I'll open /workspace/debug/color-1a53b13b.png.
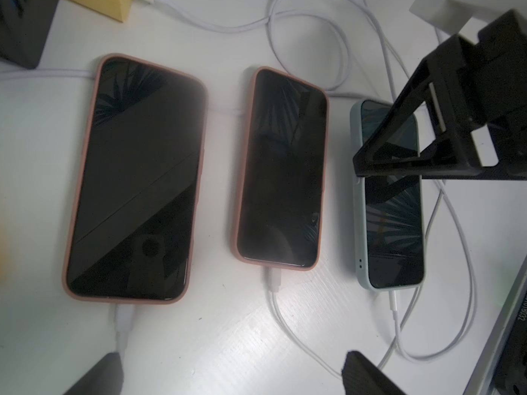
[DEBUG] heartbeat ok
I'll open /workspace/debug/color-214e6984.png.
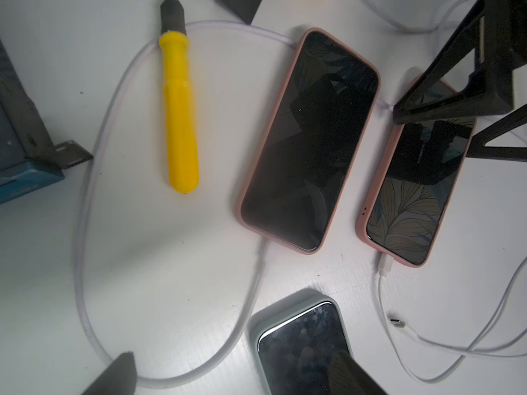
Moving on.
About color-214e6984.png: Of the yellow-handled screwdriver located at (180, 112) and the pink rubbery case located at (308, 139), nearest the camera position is the yellow-handled screwdriver.
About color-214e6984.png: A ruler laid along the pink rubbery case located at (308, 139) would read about 14.8 centimetres.
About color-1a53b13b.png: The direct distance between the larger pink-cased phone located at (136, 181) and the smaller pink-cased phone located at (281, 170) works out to 10.8 centimetres.
